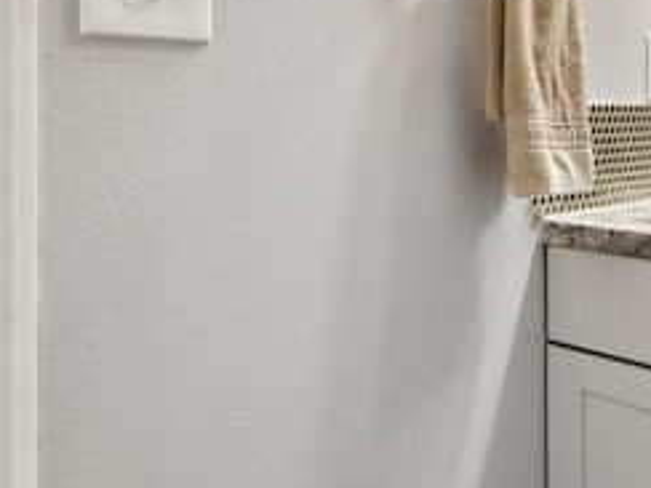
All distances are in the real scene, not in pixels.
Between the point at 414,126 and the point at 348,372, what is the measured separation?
12.3 inches

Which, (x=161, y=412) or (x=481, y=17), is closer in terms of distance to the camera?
(x=161, y=412)

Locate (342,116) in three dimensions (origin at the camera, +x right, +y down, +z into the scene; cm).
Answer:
(2, -15, 93)

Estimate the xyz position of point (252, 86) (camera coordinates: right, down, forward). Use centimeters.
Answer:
(-8, -17, 85)

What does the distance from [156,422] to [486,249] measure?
0.52 meters

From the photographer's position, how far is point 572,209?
49.4 inches

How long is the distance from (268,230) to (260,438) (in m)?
0.22

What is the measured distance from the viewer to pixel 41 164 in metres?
0.72

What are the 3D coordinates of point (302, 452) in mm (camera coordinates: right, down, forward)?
(-21, 227, 958)

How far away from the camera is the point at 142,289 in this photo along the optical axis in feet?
2.63

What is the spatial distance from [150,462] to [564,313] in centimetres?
65

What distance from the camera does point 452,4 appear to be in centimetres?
103

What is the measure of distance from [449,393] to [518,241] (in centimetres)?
24

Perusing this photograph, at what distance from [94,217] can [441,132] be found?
1.57 feet

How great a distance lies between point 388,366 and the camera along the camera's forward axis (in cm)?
103

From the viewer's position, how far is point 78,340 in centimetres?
77

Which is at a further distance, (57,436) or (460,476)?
(460,476)

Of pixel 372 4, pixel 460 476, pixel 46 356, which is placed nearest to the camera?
pixel 46 356

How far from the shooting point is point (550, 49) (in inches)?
41.3

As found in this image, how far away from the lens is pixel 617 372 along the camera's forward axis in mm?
1140

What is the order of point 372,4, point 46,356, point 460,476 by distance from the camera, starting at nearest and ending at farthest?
point 46,356 < point 372,4 < point 460,476

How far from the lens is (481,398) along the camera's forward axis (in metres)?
1.15

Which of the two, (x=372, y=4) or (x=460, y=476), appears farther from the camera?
(x=460, y=476)
